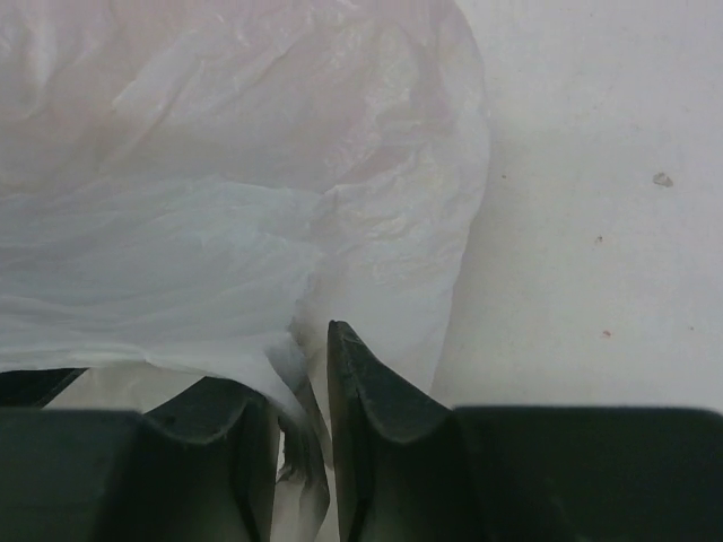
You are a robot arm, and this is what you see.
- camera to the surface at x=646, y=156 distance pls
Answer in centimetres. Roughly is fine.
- 30 cm
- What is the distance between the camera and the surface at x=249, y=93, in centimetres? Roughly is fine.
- 27 cm
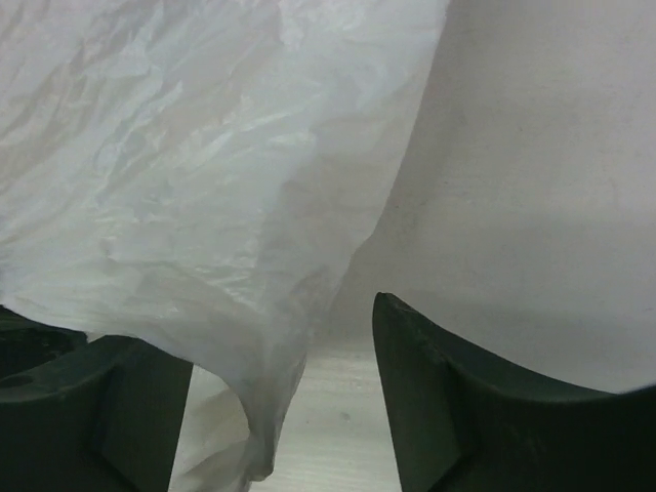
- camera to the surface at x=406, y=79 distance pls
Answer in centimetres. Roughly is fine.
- 19 cm
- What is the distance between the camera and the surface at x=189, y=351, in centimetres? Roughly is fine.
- 13 cm
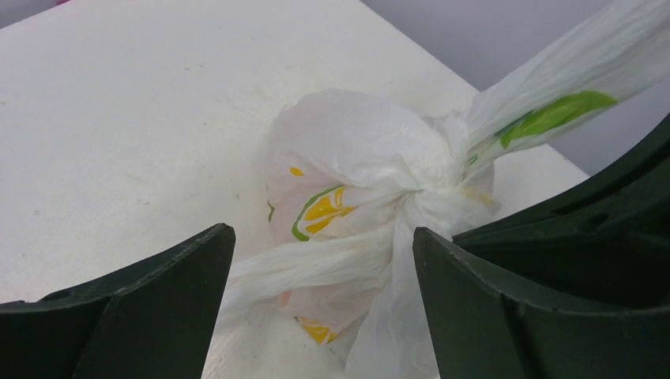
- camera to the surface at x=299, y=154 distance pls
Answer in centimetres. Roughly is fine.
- 23 cm
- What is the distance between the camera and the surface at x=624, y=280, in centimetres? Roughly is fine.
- 11 cm
